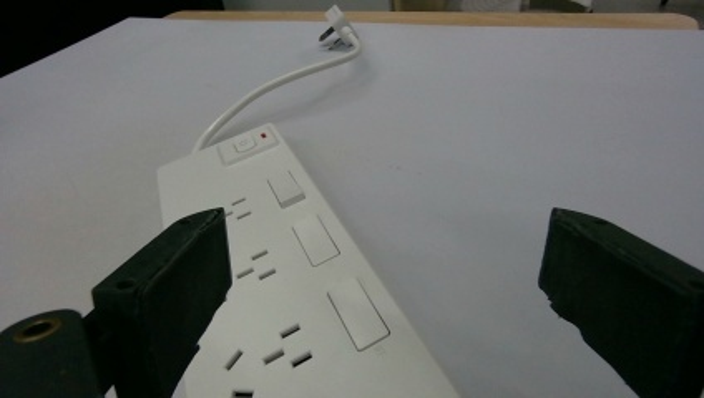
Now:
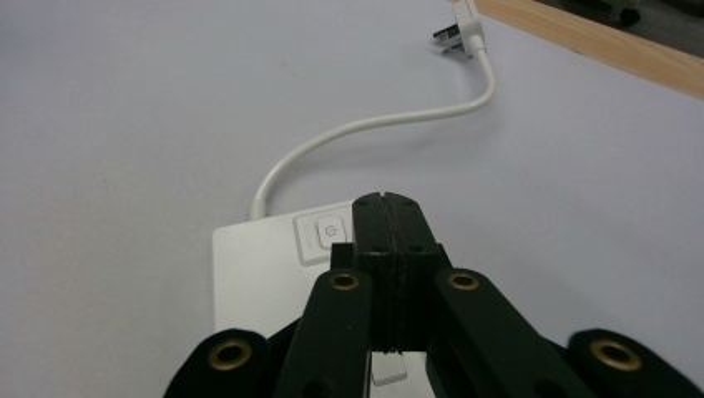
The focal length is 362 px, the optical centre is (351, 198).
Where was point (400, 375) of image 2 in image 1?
[302, 199]
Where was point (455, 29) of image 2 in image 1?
[332, 29]
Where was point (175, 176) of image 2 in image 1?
[127, 166]
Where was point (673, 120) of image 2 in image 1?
[499, 41]
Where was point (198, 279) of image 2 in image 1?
[151, 216]
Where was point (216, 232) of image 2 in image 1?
[159, 170]
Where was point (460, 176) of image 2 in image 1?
[349, 108]
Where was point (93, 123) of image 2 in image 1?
[57, 155]
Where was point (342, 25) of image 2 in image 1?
[251, 53]
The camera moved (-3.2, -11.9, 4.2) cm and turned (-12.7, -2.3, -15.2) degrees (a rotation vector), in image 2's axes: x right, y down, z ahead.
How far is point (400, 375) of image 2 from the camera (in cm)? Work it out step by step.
Match in image 1: (302, 199)
Lens distortion: small
With the camera's turn undone = (302, 199) rotated by (12.7, 2.3, 15.2) degrees = (328, 107)
Shift in y = 107 - 375 = -268 px
Pixels from centre = 107 - 198 = -91 px
Depth = (focal length * move down - pixels from centre * move ahead) / shift = (362 * (-11.9) - (-91) * 4.2) / (-268) = (-4307.8 - (-382.2)) / (-268) = -3925.6 / (-268) = 14.6 cm
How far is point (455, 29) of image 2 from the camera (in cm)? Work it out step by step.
Match in image 1: (332, 29)
Lens distortion: small
With the camera's turn undone = (332, 29) rotated by (12.7, 2.3, 15.2) degrees = (408, -78)
Shift in y = -78 - 29 = -107 px
Pixels from centre = -78 - 198 = -276 px
Depth = (focal length * move down - pixels from centre * move ahead) / shift = (362 * (-11.9) - (-276) * 4.2) / (-107) = (-4307.8 - (-1159.2)) / (-107) = -3148.6 / (-107) = 29.4 cm
